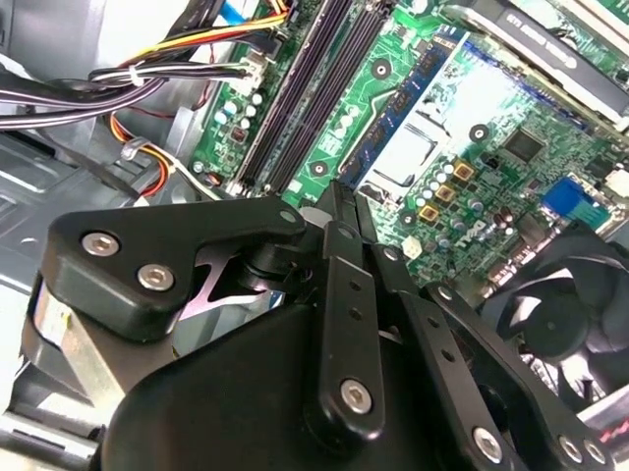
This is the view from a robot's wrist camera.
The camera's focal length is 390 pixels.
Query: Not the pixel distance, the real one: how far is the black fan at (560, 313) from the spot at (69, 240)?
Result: about 8.7 in
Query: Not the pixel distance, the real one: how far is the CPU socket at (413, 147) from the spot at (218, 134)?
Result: about 5.1 in
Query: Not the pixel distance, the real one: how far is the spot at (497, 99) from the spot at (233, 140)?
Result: about 6.7 in
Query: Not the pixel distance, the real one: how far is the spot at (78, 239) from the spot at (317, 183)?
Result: about 8.4 in
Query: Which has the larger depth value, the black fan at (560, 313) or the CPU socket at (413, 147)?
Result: the CPU socket
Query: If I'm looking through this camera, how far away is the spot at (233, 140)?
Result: about 10.3 in
